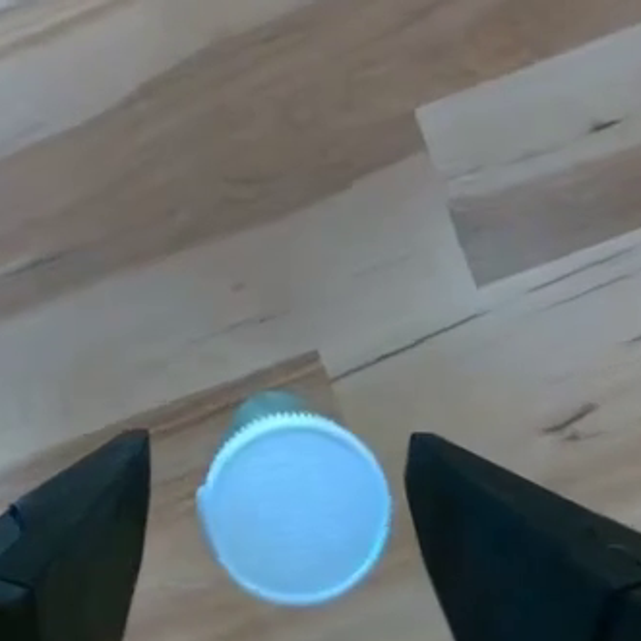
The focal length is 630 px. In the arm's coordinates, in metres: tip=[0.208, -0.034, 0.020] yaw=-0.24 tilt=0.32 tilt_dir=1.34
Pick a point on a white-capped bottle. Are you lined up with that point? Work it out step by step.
White-capped bottle: pixel (291, 506)
Going straight down, the gripper lands at: (291, 464)
Gap right in the picture ≈ -0.002 m
Gap up in the picture ≈ -0.001 m
Picture right, in the arm's axes = (cos(yaw), sin(yaw)) = (cos(-0.24), sin(-0.24)) = (0.971, -0.238)
Picture up, in the arm's axes = (-sin(yaw), cos(yaw)) = (0.238, 0.971)
Move = gap right × picture right + gap up × picture up = -0.002 × (0.971, -0.238) + (-0.001) × (0.238, 0.971) = (-0.002, 0.000) m
New position = tip + move = (0.208, -0.034) + (-0.002, 0.000) = (0.206, -0.034) m
Length of the move = √((-0.002)² + 0.000²) = 0.002 m
Lined up (within 0.02 m)? 0.002 < 0.02, so yes
